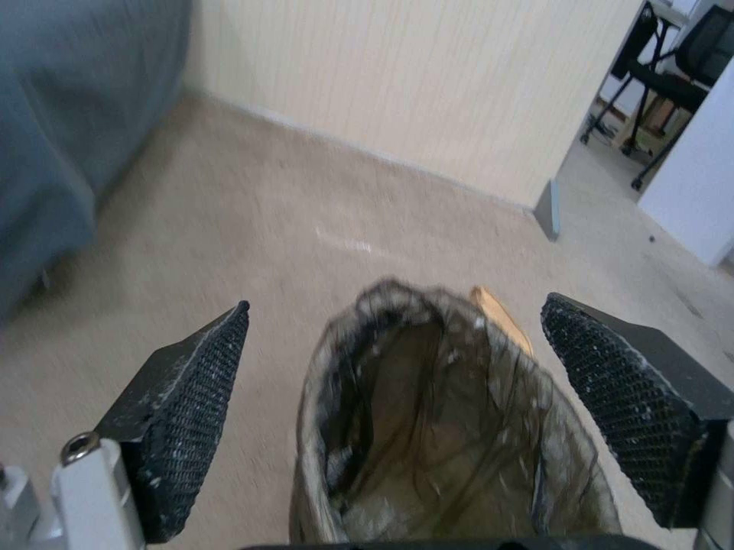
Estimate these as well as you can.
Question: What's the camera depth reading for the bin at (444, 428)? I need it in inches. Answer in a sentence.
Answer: Measured from the camera, the bin at (444, 428) is 15.8 in away.

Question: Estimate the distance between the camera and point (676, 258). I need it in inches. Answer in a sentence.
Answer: The z-distance from the camera to point (676, 258) is 58.6 in.

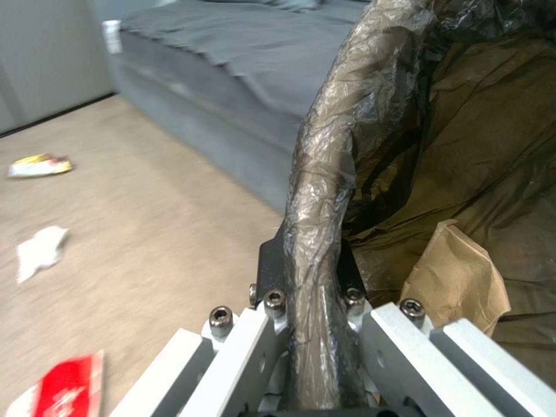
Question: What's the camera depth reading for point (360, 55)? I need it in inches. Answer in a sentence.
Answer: Measured from the camera, point (360, 55) is 5.0 in away.

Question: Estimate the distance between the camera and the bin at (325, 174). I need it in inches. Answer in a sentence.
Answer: The z-distance from the camera to the bin at (325, 174) is 4.4 in.

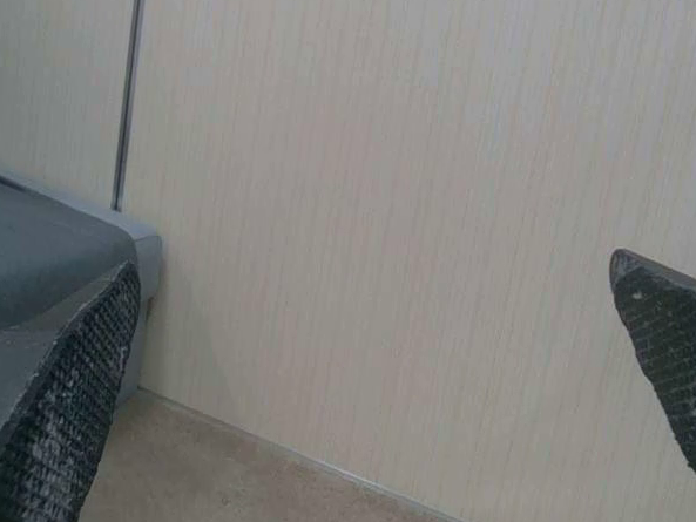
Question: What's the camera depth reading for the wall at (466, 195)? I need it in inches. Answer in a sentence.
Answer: Measured from the camera, the wall at (466, 195) is 39.2 in away.

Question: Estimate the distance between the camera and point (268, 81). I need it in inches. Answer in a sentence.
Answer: The z-distance from the camera to point (268, 81) is 41.9 in.

